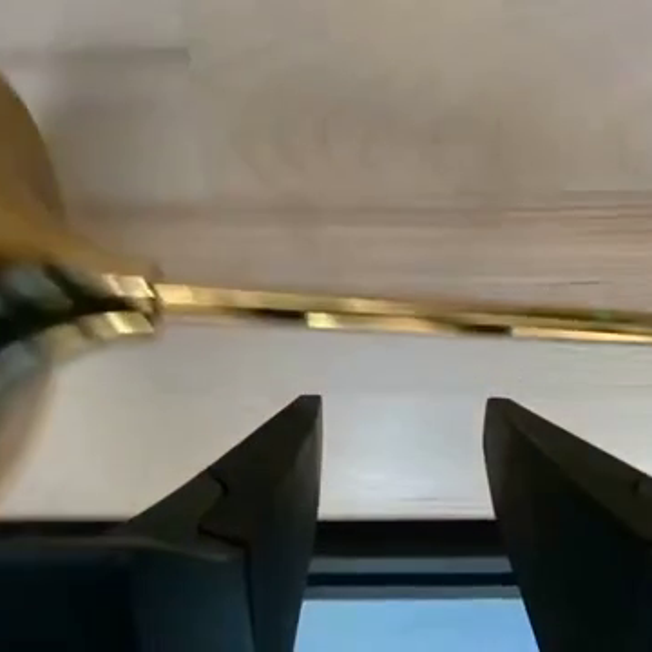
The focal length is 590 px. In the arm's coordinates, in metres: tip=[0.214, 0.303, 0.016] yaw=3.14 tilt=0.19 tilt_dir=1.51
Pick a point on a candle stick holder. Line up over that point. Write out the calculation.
Candle stick holder: pixel (466, 323)
Going straight down, the gripper lands at: (403, 344)
Offset right in the picture ≈ 0.013 m
Offset up in the picture ≈ 0.006 m
Picture right, in the arm's axes = (cos(yaw), sin(yaw)) = (cos(3.14), sin(3.14)) = (-1.000, 0.002)
Picture up, in the arm's axes = (-sin(yaw), cos(yaw)) = (-0.002, -1.000)
Move = offset right × picture right + offset up × picture up = 0.013 × (-1.000, 0.002) + 0.006 × (-0.002, -1.000) = (-0.013, -0.006) m
Target = tip + move = (0.214, 0.303) + (-0.013, -0.006) = (0.201, 0.297) m
Distance to move = √((-0.013)² + (-0.006)²) = 0.014 m
Lined up before moving (within 0.02 m)? 0.014 < 0.02, so yes
